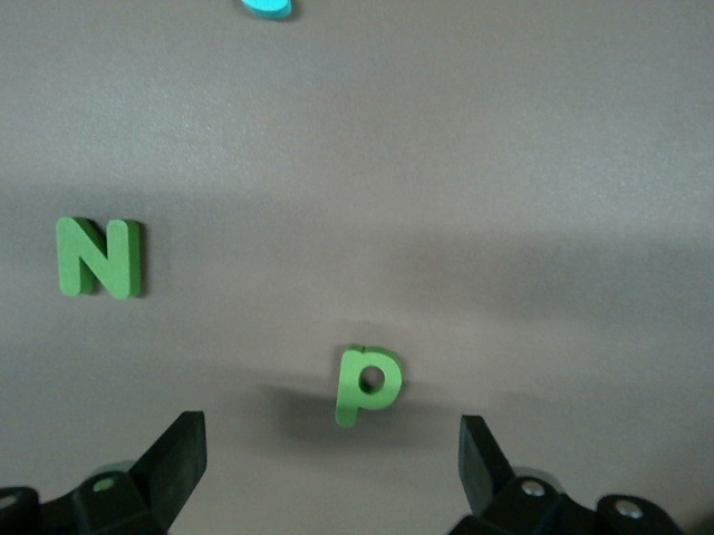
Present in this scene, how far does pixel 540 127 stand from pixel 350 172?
2.82 inches

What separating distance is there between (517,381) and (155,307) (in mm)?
150

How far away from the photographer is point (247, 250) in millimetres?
171

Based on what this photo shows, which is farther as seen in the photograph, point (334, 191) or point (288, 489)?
point (288, 489)

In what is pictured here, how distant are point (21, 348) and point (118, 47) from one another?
131mm

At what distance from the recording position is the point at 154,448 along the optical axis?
12.2 cm

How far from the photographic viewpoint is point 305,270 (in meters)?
0.171

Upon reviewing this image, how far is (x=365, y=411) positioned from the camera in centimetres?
17.9

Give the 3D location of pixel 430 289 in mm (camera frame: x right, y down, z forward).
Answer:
(27, 7, 169)

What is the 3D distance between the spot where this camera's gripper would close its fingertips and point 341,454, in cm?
2.4

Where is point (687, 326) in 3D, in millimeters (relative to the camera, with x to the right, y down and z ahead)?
(127, 21, 166)

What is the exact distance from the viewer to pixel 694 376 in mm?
169

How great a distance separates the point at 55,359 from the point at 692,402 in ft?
0.864

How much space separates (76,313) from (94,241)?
1.37 inches

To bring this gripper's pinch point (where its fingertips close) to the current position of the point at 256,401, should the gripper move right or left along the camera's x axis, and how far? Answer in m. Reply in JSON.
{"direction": "left", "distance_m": 0.033}

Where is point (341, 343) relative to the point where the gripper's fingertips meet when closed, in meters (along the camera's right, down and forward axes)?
(0.003, -0.033, 0.011)

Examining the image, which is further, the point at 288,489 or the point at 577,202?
the point at 288,489

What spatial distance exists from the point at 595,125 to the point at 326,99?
9.9cm

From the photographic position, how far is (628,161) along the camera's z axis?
0.158 metres

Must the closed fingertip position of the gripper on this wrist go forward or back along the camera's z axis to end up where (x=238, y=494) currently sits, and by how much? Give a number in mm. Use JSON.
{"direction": "forward", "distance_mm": 24}

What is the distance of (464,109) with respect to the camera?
0.519ft

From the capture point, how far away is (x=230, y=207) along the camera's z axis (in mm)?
169

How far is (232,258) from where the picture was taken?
172 mm

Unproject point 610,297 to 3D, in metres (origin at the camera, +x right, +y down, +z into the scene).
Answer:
(0.097, 0.010, 0.166)

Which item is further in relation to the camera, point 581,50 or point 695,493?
point 695,493
